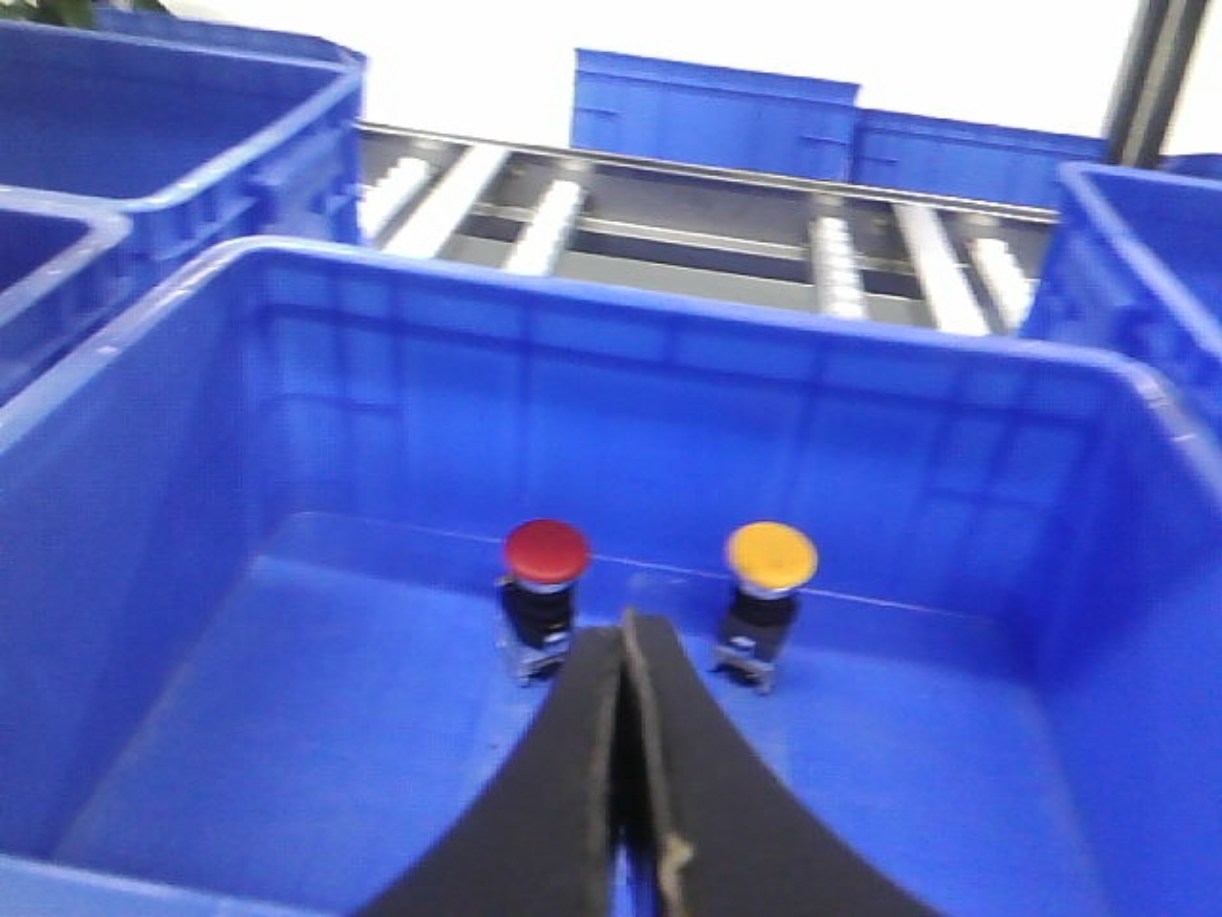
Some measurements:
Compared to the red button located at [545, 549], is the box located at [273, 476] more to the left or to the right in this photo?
left
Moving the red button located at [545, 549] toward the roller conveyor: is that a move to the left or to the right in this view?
right
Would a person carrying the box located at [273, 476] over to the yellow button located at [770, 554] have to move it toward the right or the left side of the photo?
right
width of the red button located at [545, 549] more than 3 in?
no
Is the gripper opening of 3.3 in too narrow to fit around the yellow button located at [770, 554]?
no
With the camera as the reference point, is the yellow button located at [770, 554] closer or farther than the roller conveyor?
closer
